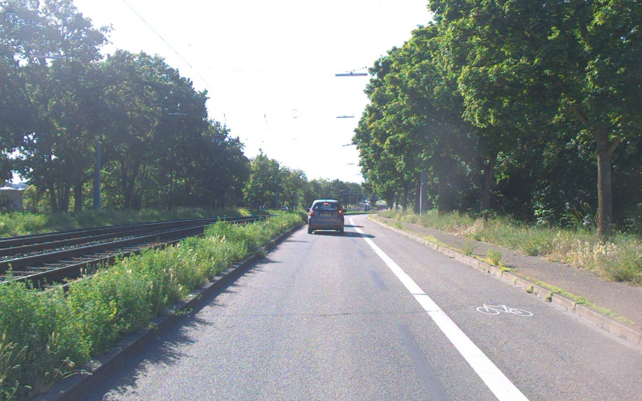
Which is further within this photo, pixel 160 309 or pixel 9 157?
pixel 9 157

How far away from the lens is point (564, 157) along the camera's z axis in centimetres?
2916

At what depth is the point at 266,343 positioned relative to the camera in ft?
22.6

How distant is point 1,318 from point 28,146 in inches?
1884

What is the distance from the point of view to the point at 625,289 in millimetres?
10239

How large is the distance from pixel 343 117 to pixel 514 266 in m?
43.3

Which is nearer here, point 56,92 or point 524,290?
point 524,290

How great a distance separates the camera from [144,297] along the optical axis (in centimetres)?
716

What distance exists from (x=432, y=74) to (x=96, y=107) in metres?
21.2

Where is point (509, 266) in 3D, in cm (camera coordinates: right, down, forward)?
(414, 137, 1367)

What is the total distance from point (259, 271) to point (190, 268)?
11.2 feet

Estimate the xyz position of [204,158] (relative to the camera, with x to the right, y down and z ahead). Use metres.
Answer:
(-12.74, -4.35, 69.48)

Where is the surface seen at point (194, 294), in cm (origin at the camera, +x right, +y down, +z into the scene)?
(-175, 124, 881)

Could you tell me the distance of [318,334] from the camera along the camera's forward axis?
717 cm

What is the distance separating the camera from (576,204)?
92.6 ft

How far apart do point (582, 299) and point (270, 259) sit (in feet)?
27.3

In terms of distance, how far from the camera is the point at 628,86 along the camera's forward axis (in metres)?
14.1

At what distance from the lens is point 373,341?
692 centimetres

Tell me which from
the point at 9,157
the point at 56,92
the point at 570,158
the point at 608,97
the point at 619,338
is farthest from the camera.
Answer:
the point at 9,157

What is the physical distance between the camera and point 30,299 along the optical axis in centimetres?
526

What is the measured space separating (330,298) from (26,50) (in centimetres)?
3468

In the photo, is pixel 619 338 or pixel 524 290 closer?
pixel 619 338

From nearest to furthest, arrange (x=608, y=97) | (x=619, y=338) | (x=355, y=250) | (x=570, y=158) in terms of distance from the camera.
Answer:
(x=619, y=338) < (x=608, y=97) < (x=355, y=250) < (x=570, y=158)
